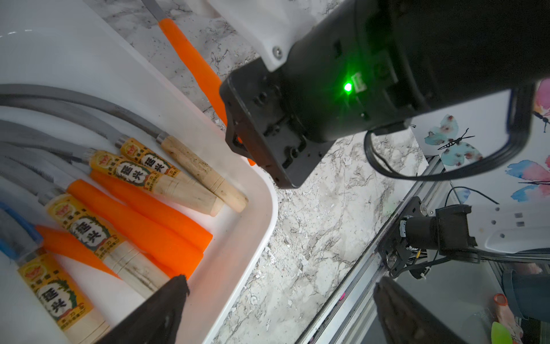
The camera sees the yellow label at [90, 230] at a depth of 7.1 inches.
From one end to the other, the yellow label at [90, 230] is roughly 2.7 inches.
